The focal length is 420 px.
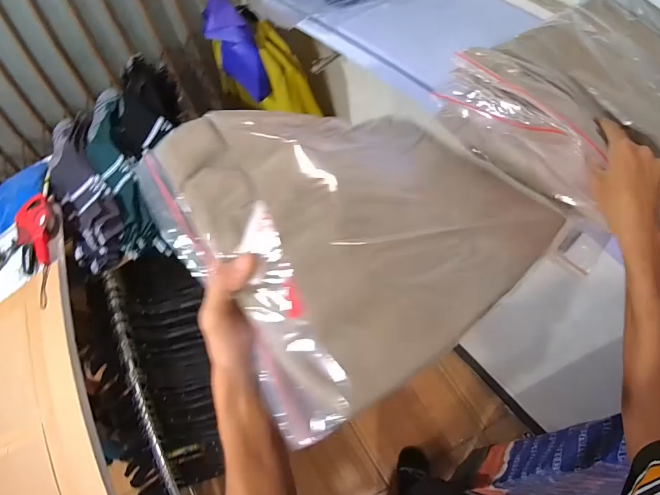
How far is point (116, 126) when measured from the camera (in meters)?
1.007

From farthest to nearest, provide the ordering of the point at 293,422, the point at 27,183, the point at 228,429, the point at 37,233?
the point at 27,183
the point at 37,233
the point at 228,429
the point at 293,422

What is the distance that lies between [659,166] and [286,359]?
420 mm

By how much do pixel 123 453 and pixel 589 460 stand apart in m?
1.138

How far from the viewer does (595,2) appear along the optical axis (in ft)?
1.672

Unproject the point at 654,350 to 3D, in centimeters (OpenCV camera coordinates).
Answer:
(32.6, 11.3, 32.6)

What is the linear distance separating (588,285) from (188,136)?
94.1 cm

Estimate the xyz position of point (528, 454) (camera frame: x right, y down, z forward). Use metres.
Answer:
(0.495, 0.546, 0.902)

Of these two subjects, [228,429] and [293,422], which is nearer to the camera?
[293,422]

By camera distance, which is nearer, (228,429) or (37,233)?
(228,429)

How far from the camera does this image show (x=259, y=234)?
0.298 meters

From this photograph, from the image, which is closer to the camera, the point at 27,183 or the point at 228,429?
the point at 228,429

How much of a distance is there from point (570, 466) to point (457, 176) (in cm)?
70.3

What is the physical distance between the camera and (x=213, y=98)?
218.1 centimetres

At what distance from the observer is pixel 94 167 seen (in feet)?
3.319

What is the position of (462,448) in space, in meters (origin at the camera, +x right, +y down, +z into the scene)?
(0.469, 0.748, 1.360)

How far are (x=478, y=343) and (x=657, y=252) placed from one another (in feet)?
3.505

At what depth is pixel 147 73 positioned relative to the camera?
3.349 ft

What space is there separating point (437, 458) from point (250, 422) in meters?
1.276

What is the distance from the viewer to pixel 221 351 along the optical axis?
1.019ft

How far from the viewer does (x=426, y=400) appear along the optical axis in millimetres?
1454

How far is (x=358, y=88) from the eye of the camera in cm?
127.8

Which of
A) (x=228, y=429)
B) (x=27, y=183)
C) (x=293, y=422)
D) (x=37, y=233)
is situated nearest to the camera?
(x=293, y=422)
